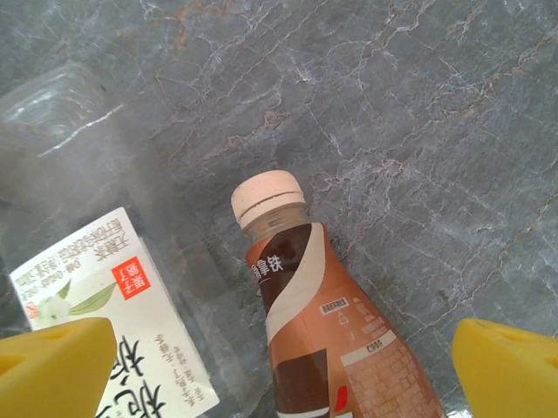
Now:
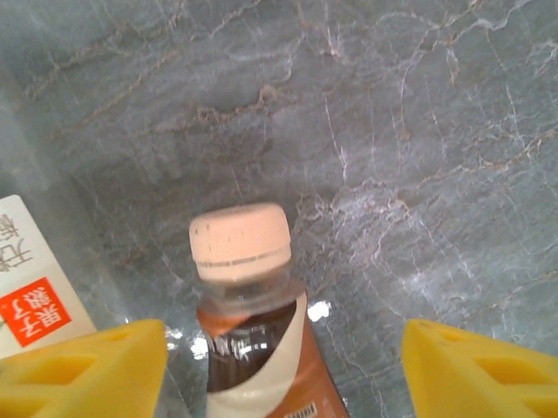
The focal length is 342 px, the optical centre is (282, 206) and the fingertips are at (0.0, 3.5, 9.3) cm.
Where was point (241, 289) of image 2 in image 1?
[268, 223]
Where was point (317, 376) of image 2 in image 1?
[345, 281]
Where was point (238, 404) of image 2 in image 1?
[283, 307]
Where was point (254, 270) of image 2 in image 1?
[273, 206]
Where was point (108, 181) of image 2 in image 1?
[180, 199]
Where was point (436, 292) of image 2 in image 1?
[459, 228]
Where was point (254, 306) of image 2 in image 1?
[278, 228]
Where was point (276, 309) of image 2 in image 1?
[295, 226]
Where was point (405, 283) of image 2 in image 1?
[426, 225]
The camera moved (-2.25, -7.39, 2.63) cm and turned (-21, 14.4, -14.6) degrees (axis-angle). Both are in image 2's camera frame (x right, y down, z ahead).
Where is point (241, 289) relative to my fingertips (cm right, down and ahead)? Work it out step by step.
Same point in image 1: (268, 223)
Lens distortion: small
Without the rotation = (268, 223) rotated by (21, -14.4, 14.6) degrees = (189, 76)
Disparity in y = 76 - 289 = -213 px
Pixels from centre = 76 - 206 = -130 px
Depth = (focal length * move down - pixels from centre * move ahead) / disparity = (342 * (-7.39) - (-130) * 2.63) / (-213) = (-2527.38 - (-341.9)) / (-213) = -2185.48 / (-213) = 10.3 cm
Right of the camera = (x - centre x) * depth / focal length = (241 - 282) * 10.3 / 342 = -1.2 cm
Down from the camera = (y - centre y) * depth / focal length = (289 - 206) * 10.3 / 342 = 2.5 cm
Offset = (right, down, depth) - fingertips = (-1.2, 2.5, 10.3) - (0.0, 3.5, 9.3) = (-1.2, -1.0, 1.0) cm
Would closing now pinch that exact spot? maybe
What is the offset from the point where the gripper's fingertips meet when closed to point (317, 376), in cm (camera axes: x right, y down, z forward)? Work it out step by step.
Same point in image 1: (345, 281)
Lens distortion: small
Without the rotation = (345, 281) rotated by (21, -14.4, 14.6) degrees = (254, 157)
Disparity in y = 157 - 376 = -219 px
Pixels from centre = 157 - 206 = -49 px
Depth = (focal length * move down - pixels from centre * move ahead) / disparity = (342 * (-7.39) - (-49) * 2.63) / (-219) = (-2527.38 - (-128.87)) / (-219) = -2398.51 / (-219) = 11.0 cm
Right of the camera = (x - centre x) * depth / focal length = (317 - 282) * 11.0 / 342 = 1.1 cm
Down from the camera = (y - centre y) * depth / focal length = (376 - 206) * 11.0 / 342 = 5.5 cm
Offset = (right, down, depth) - fingertips = (1.1, 5.5, 11.0) - (0.0, 3.5, 9.3) = (1.1, 2.0, 1.7) cm
Would closing now pinch that exact spot? no
